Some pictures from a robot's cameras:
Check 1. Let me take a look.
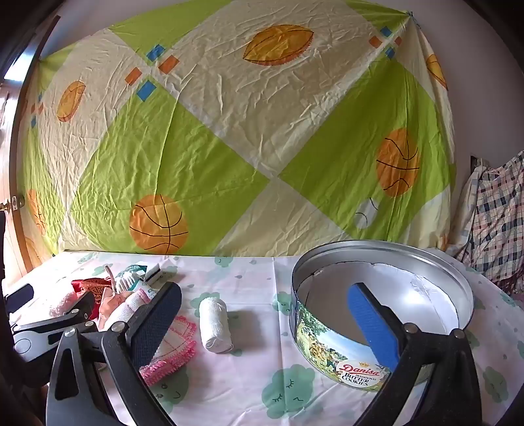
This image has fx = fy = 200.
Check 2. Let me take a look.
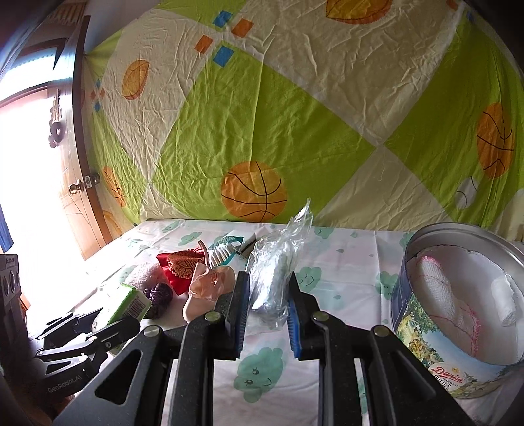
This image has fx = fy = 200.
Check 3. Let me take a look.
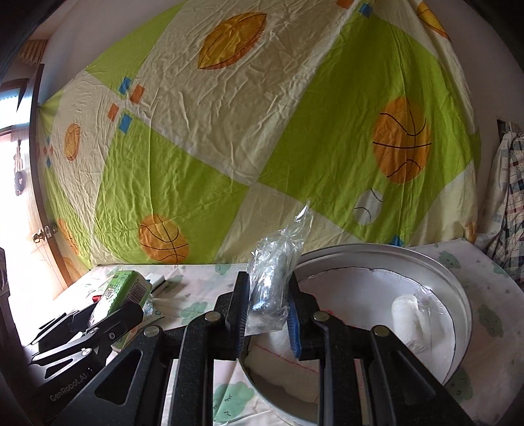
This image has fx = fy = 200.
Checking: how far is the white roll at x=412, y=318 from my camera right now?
Depth: 16.2 cm.
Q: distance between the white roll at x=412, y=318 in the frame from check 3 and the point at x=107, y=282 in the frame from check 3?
About 70.3 cm apart.
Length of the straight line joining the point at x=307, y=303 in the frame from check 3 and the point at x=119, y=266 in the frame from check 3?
roughly 68.5 cm
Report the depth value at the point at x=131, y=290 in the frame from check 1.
25.2 cm from the camera.
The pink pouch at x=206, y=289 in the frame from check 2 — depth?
Approximately 24.5 cm.
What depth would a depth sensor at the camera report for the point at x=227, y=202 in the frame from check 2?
It's roughly 44.5 cm from the lens.
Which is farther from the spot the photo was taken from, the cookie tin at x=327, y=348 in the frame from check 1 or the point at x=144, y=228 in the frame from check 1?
Probably the point at x=144, y=228 in the frame from check 1.
